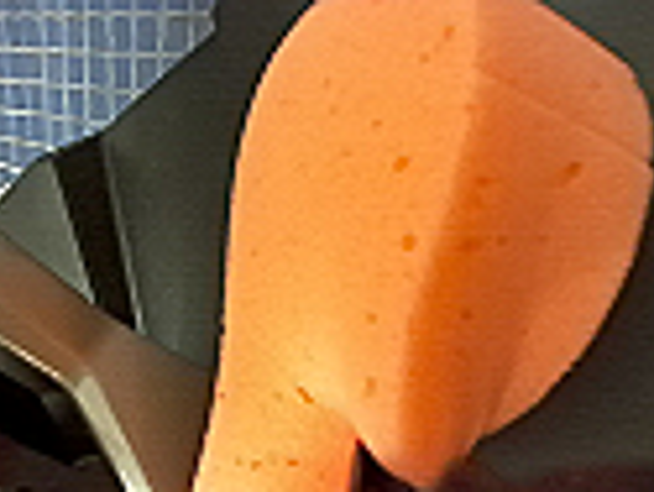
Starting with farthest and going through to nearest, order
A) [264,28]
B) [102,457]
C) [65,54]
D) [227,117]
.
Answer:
[65,54], [227,117], [264,28], [102,457]

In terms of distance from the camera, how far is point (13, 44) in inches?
30.58

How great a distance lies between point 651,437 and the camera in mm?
181

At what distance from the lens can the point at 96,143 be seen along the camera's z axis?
39.9 cm

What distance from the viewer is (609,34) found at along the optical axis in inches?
6.94

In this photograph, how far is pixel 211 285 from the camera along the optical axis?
1.069ft

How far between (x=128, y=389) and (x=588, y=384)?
18.7cm

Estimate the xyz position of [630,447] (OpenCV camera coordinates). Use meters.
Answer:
(0.123, 0.081, 0.185)

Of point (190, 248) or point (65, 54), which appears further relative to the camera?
point (65, 54)

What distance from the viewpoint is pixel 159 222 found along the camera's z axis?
14.10 inches

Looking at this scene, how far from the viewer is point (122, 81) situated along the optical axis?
2.220 ft

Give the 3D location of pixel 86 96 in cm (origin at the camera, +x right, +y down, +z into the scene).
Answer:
(-38.4, -23.8, 71.9)

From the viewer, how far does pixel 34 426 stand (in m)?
0.18

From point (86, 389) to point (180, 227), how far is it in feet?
0.63

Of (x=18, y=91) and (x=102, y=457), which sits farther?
(x=18, y=91)

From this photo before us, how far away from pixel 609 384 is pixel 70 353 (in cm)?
21.2

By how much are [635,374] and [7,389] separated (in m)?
0.25

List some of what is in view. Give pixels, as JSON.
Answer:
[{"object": "sponge", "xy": [415, 248]}]
